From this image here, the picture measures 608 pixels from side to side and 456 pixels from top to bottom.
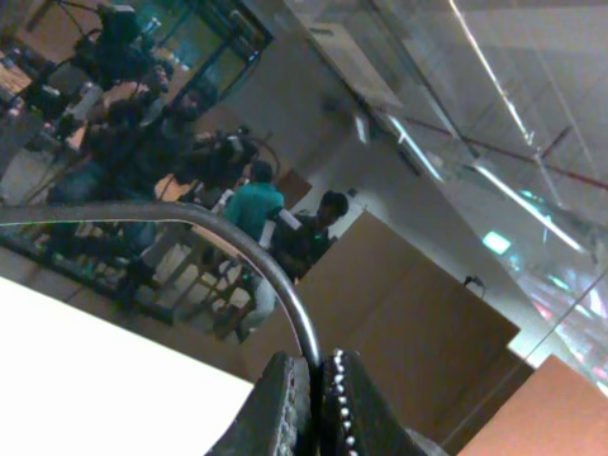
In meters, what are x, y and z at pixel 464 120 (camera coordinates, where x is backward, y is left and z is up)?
(-2.902, -1.147, 0.765)

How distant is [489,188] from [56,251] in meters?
3.111

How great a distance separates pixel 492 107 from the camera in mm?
2873

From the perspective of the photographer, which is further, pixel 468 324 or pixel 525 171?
pixel 525 171

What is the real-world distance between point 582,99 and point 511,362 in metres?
2.243

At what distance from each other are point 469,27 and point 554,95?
2.339 feet

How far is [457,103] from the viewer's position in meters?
2.812

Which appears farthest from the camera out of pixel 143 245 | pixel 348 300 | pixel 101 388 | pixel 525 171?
pixel 525 171

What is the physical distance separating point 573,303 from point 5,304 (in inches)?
157.85

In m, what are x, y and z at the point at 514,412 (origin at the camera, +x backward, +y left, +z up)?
(-0.902, -0.474, -0.415)

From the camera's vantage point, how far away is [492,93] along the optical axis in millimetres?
2799

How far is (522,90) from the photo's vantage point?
2.711m

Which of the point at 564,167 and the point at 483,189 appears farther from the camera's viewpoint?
the point at 483,189

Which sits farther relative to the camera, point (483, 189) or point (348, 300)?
point (483, 189)

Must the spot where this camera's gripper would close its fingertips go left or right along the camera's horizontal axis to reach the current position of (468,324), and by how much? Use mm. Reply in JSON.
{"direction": "right", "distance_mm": 452}

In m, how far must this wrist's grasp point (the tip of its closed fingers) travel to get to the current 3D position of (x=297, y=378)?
0.012

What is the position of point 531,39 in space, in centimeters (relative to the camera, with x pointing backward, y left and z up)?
(-238.1, -135.0, 111.6)

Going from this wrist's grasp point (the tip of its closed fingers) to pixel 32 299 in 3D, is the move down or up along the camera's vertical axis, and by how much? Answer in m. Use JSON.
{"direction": "down", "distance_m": 0.048}

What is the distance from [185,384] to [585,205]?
3.431m

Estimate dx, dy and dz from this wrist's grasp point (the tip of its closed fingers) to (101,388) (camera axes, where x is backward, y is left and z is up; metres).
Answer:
(-0.419, 0.252, -0.165)

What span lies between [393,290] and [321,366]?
4.408 ft

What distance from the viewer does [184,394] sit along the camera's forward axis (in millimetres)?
573

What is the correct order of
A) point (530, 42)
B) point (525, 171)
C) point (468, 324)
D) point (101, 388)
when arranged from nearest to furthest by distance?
point (101, 388) → point (468, 324) → point (530, 42) → point (525, 171)

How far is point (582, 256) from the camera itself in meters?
3.402

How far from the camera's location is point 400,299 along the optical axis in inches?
52.50

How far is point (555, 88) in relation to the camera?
2.550 metres

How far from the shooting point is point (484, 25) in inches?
97.60
